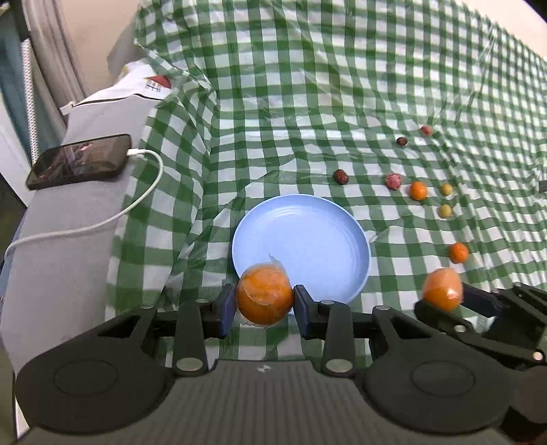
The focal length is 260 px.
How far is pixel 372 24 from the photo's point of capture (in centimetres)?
45.0

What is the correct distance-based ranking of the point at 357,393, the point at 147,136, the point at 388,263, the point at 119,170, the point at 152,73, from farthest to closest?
1. the point at 152,73
2. the point at 388,263
3. the point at 147,136
4. the point at 119,170
5. the point at 357,393

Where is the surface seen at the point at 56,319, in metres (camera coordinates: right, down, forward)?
(-0.192, 0.084, 0.164)

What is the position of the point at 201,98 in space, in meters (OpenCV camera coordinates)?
(-0.139, -0.283, 0.490)

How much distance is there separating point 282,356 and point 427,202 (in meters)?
0.40

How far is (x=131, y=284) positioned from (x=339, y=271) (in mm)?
275

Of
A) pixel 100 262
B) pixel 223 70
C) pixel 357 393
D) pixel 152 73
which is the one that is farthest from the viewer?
pixel 223 70

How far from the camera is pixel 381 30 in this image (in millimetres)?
460

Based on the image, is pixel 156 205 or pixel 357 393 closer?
pixel 357 393

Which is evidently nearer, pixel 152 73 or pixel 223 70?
pixel 152 73

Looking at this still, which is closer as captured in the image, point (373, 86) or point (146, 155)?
point (146, 155)

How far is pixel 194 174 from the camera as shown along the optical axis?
411 millimetres

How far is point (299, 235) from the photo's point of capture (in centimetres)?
39.2

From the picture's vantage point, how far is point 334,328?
0.263 feet

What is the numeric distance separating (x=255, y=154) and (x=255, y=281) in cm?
41.6

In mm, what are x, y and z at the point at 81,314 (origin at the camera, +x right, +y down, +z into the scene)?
(-168, 78, 178)

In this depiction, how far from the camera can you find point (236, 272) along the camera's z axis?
333mm

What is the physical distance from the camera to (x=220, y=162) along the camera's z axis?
19.45 inches

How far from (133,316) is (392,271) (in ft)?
1.22

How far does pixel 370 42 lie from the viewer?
48.9cm

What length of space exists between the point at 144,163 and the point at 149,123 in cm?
9.1

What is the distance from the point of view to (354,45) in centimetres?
49.9

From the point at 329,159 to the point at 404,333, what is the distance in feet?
1.53
